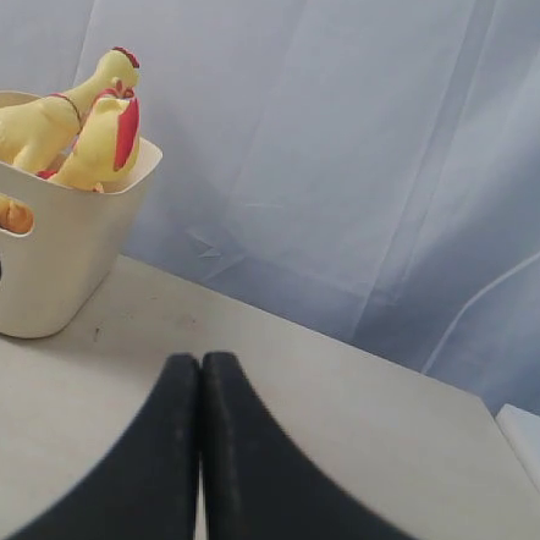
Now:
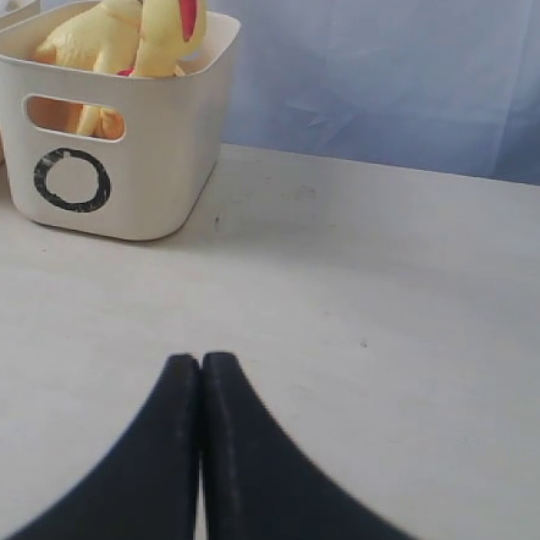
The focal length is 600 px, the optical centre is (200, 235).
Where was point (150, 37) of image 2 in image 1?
[82, 156]
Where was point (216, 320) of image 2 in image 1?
[74, 438]
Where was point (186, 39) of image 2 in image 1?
[115, 169]
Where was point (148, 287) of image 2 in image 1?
[11, 389]
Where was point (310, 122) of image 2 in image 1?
[204, 253]
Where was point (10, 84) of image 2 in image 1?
out of view
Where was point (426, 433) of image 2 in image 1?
out of view
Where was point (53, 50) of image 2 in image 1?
out of view
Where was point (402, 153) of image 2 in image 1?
[278, 301]
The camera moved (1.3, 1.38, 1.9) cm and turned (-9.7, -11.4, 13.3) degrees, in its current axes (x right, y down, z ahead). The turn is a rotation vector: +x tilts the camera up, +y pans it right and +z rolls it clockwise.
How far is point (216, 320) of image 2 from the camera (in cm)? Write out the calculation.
In image 1: (74, 438)
Lens distortion: small
Without the rotation = (74, 438) rotated by (9.7, 11.4, -13.3) degrees = (233, 337)
Parallax in x = 233 - 216 = 17 px
Pixels from centre = 233 - 200 = 33 px
Depth = (focal length * move right - pixels from centre * move ahead) / parallax = (600 * 1.3 - 33 * 1.9) / 17 = (780 - 62.7) / 17 = 717.3 / 17 = 42.2 cm
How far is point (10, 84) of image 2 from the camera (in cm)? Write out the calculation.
In image 1: out of view, so can't triangulate
Estimated depth ≈ 44.2 cm
